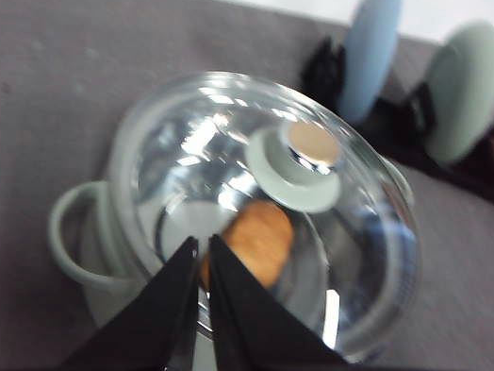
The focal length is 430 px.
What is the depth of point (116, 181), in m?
0.275
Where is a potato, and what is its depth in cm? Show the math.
Pixel: (259, 244)
Endpoints: (240, 211), (284, 262)
Size in the image = √((284 - 240)² + (262 - 211)²) = 67 px
Physical size ≈ 5.2 cm
Distance from the camera = focal length · physical size / size in the image = 430 · 5.2 / 67 = 33.4 cm
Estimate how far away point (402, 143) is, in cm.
63.8
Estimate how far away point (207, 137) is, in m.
0.391
